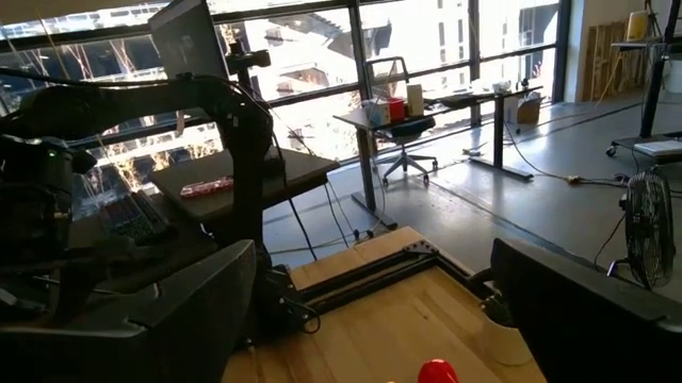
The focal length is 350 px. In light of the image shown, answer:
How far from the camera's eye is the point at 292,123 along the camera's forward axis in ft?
11.569

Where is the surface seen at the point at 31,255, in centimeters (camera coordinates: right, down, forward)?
(-30.2, 6.2, 32.5)

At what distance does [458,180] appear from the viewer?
321.9 cm

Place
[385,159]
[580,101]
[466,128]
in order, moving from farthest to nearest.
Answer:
[580,101], [466,128], [385,159]

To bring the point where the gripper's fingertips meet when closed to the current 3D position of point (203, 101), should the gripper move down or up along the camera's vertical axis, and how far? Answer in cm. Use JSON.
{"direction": "up", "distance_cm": 14.9}

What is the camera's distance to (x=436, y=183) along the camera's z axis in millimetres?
3223

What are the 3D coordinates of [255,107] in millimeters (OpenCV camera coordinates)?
(-145, -132, 541)

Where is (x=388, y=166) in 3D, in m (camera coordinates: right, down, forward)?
(0.430, -0.265, 3.641)

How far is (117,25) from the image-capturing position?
2795 mm

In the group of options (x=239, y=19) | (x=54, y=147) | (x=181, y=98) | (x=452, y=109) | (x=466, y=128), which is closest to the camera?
(x=54, y=147)

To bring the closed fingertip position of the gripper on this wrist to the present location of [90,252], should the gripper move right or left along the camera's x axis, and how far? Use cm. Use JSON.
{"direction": "left", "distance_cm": 27.0}

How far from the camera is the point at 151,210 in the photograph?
105.1 centimetres

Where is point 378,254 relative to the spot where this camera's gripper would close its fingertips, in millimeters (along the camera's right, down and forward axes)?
(64, 132, 713)

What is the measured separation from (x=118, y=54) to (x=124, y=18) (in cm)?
29.3

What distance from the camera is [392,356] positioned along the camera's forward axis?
1.843 ft

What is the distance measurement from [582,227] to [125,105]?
2.568 meters

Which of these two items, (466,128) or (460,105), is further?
(466,128)

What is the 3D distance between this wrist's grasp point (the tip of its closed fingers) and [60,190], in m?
0.394

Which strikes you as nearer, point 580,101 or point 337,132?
point 337,132

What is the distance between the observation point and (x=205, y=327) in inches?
2.92

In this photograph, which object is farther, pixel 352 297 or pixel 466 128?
pixel 466 128

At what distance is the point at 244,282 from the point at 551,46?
570.1 centimetres

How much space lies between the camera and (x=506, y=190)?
2865 mm

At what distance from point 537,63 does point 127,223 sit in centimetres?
521.8

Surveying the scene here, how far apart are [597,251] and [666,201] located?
1.719ft

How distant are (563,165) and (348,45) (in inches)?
92.89

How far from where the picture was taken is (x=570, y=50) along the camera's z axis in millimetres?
4686
